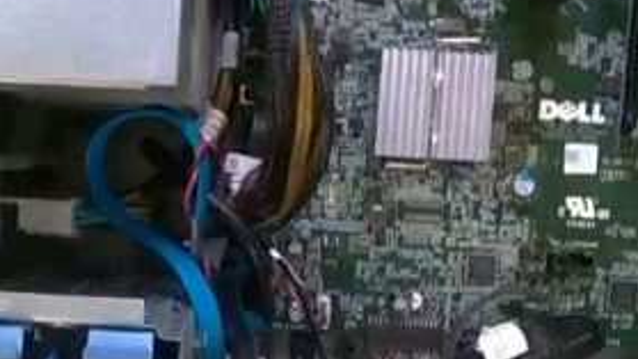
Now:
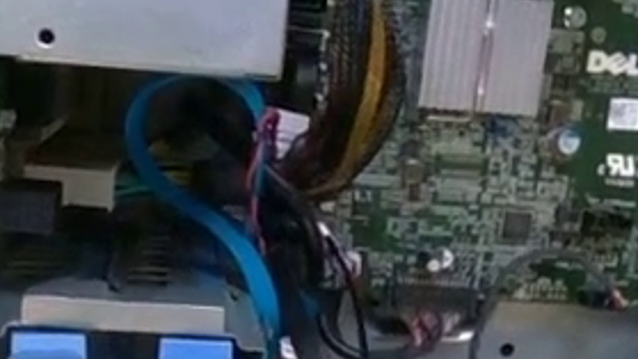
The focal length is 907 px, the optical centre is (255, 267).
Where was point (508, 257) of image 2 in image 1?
[476, 297]
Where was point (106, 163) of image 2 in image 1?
[68, 196]
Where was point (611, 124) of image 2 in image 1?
[567, 168]
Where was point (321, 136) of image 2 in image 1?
[266, 169]
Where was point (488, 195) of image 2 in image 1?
[452, 239]
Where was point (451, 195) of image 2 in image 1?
[416, 239]
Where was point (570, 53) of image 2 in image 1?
[522, 103]
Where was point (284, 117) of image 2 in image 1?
[242, 161]
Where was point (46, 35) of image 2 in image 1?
out of view
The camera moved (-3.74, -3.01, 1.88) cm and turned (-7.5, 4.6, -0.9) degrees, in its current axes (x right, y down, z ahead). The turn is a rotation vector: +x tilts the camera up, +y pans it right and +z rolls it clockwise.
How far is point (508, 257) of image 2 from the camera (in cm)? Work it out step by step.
In image 1: (476, 297)
Lens distortion: small
Corrected for the turn = (476, 297) rotated by (7.5, -4.6, 0.9) degrees = (401, 181)
Parallax in x = 401 - 508 = -107 px
Pixels from centre = 401 - 255 = 146 px
Depth = (focal length · move right - pixels from centre · move ahead) / parallax = (907 · (-3.74) - 146 · 1.88) / (-107) = (-3392.18 - 274.48) / (-107) = -3666.66 / (-107) = 34.3 cm
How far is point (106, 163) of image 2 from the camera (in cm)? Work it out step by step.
In image 1: (68, 196)
Lens distortion: small
Corrected for the turn = (68, 196) rotated by (7.5, -4.6, 0.9) degrees = (-12, 68)
Parallax in x = -12 - 106 = -118 px
Pixels from centre = -12 - 255 = -267 px
Depth = (focal length · move right - pixels from centre · move ahead) / parallax = (907 · (-3.74) - (-267) · 1.88) / (-118) = (-3392.18 - (-501.96)) / (-118) = -2890.22 / (-118) = 24.5 cm
